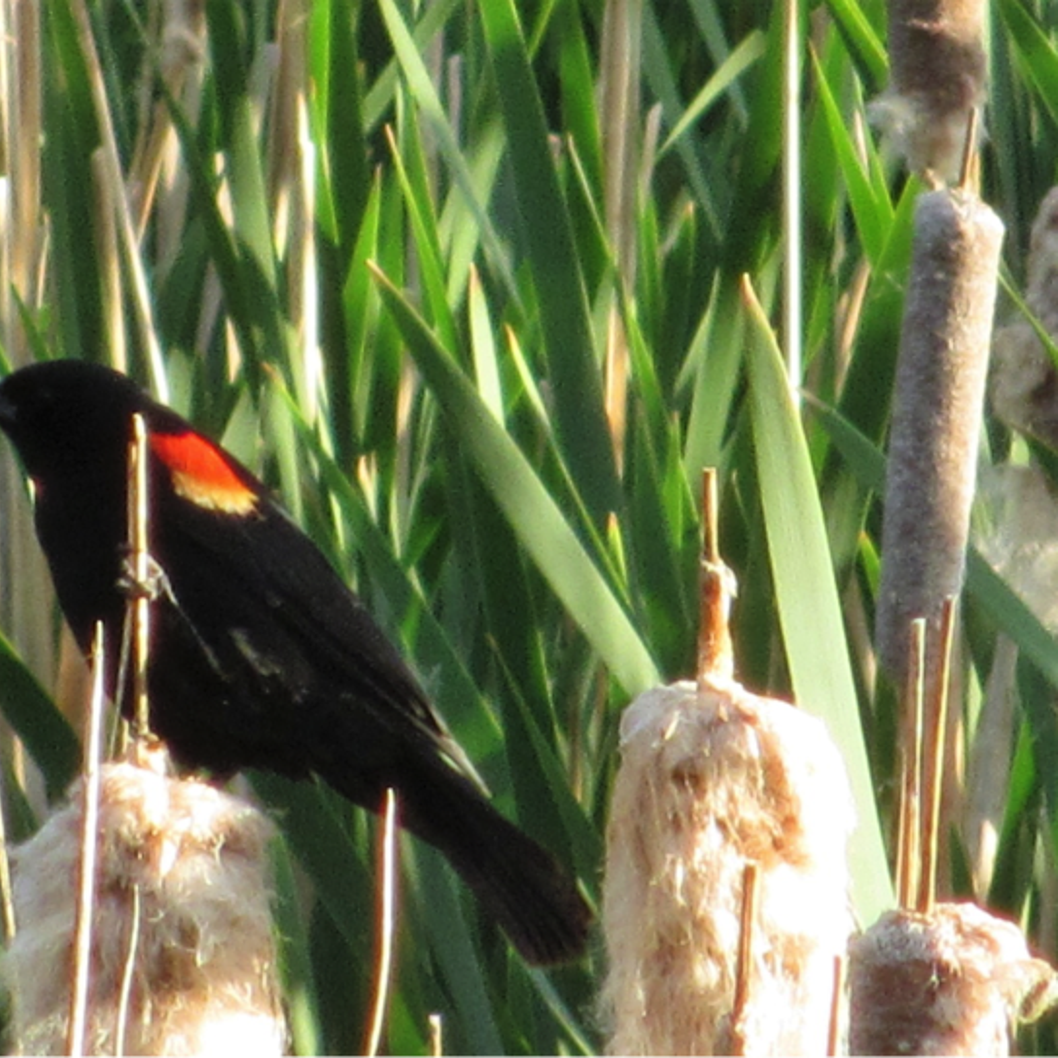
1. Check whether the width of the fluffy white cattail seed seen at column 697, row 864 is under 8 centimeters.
Yes.
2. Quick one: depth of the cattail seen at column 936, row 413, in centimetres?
85.3
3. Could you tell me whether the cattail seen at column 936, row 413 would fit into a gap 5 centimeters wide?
Yes.
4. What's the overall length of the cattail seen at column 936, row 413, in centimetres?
13.2
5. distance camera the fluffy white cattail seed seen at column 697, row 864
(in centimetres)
76.2
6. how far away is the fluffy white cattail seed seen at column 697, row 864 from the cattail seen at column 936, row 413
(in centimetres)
16.1
